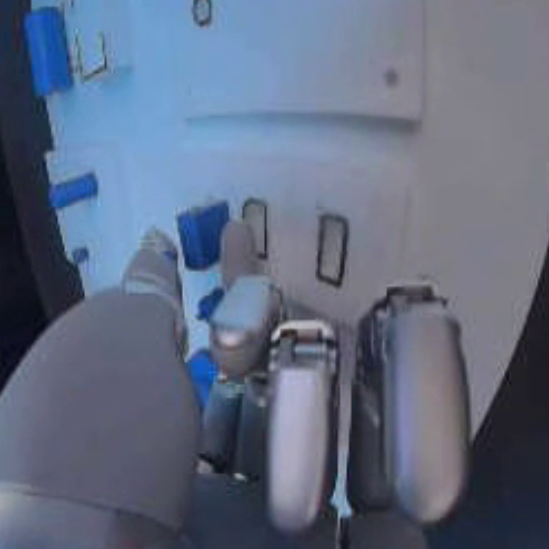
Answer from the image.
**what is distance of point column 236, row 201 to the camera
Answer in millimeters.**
141 mm

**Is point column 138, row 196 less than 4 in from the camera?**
Nope

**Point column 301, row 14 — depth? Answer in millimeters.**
98 mm

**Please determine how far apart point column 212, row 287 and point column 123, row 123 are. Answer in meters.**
0.105 m

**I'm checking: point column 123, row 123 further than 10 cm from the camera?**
Yep

